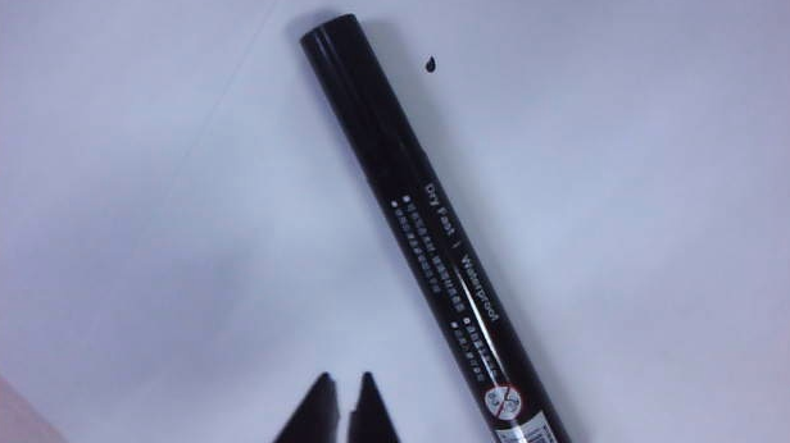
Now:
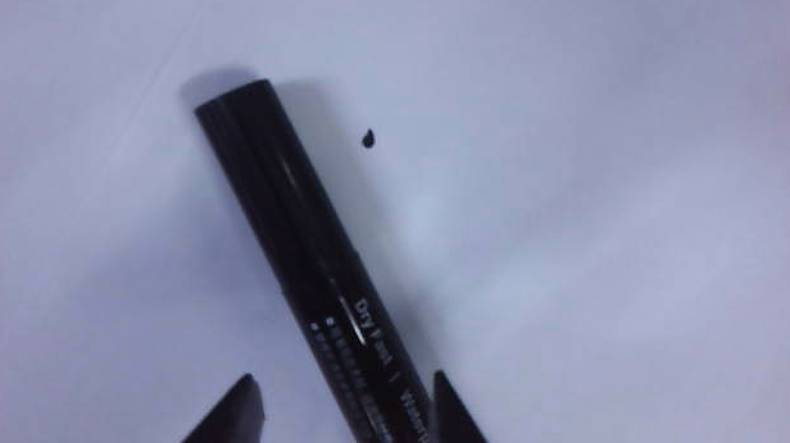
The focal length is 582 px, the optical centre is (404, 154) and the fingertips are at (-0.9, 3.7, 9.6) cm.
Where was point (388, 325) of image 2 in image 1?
[450, 207]
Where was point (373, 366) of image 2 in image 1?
[440, 235]
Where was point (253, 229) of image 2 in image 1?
[344, 128]
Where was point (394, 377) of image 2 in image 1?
[456, 244]
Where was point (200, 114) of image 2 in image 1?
[305, 39]
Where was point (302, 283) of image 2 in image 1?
[382, 172]
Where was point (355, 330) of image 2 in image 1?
[426, 207]
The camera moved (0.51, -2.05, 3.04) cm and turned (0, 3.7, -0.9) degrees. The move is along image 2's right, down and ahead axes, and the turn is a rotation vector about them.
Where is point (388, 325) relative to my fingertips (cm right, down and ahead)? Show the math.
Same point in image 1: (450, 207)
Lens distortion: small
With the camera's turn undone = (450, 207) rotated by (0, -3.7, 0.9) degrees = (411, 207)
Parallax in y = 207 - 325 = -118 px
Pixels from centre = 207 - 154 = 53 px
Depth = (focal length · move down - pixels from centre · move ahead) / parallax = (582 · (-2.05) - 53 · 3.04) / (-118) = (-1193.1 - 161.12) / (-118) = -1354.22 / (-118) = 11.5 cm
Right of the camera = (x - centre x) · depth / focal length = (388 - 404) · 11.5 / 582 = -0.3 cm
Down from the camera = (y - centre y) · depth / focal length = (325 - 154) · 11.5 / 582 = 3.4 cm
Offset = (right, down, depth) - fingertips = (-0.3, 3.4, 11.5) - (-0.9, 3.7, 9.6) = (0.6, -0.3, 1.9) cm
Is that point where the fingertips would close? no
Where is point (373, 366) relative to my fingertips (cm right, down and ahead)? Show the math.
Same point in image 1: (440, 235)
Lens distortion: small
With the camera's turn undone = (440, 235) rotated by (0, -3.7, 0.9) degrees = (401, 235)
Parallax in y = 235 - 366 = -131 px
Pixels from centre = 235 - 154 = 81 px
Depth = (focal length · move down - pixels from centre · move ahead) / parallax = (582 · (-2.05) - 81 · 3.04) / (-131) = (-1193.1 - 246.24) / (-131) = -1439.34 / (-131) = 11.0 cm
Right of the camera = (x - centre x) · depth / focal length = (373 - 404) · 11.0 / 582 = -0.6 cm
Down from the camera = (y - centre y) · depth / focal length = (366 - 154) · 11.0 / 582 = 4.0 cm
Offset = (right, down, depth) - fingertips = (-0.6, 4.0, 11.0) - (-0.9, 3.7, 9.6) = (0.3, 0.3, 1.4) cm
Is that point where the fingertips would close? maybe
